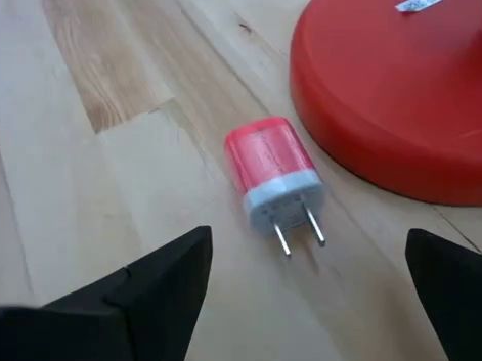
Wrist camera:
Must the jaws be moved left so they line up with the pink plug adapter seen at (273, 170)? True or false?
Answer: True.
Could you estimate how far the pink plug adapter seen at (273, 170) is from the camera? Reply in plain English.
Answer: In camera coordinates, the pink plug adapter seen at (273, 170) has a depth of 114 mm.
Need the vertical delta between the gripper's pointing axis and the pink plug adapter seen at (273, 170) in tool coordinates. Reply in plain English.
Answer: The gripper-frame vertical offset from the gripper line to the pink plug adapter seen at (273, 170) comes out to 20 mm up.
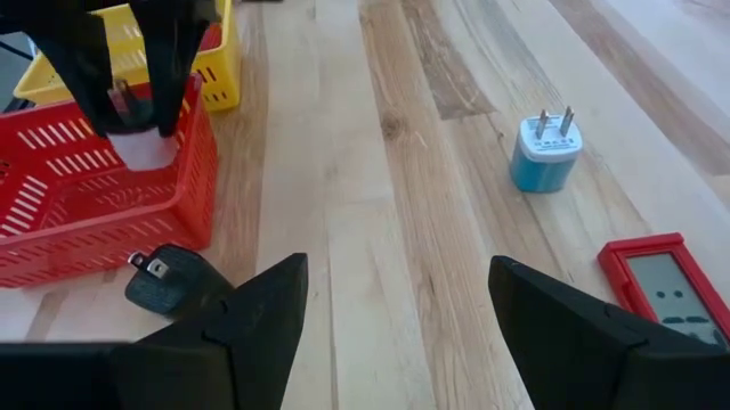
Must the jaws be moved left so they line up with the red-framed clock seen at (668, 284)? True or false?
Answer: False.
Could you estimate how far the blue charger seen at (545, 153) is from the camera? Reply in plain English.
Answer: In camera coordinates, the blue charger seen at (545, 153) has a depth of 195 mm.
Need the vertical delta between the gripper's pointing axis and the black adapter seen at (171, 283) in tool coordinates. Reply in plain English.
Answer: The gripper-frame vertical offset from the gripper line to the black adapter seen at (171, 283) comes out to 38 mm down.
